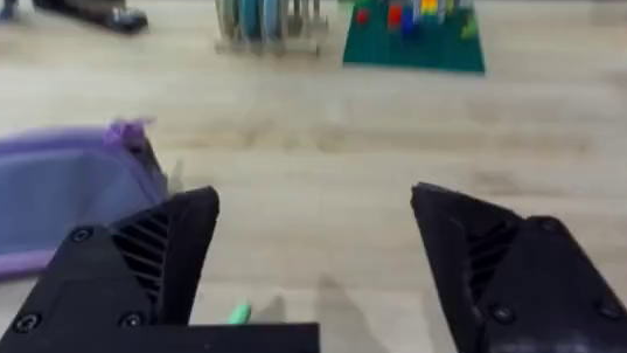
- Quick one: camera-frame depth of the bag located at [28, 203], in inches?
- around 11 inches
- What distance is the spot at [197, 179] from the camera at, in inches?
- around 15 inches
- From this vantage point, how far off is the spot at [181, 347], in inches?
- around 4 inches
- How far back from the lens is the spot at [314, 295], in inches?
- around 12 inches
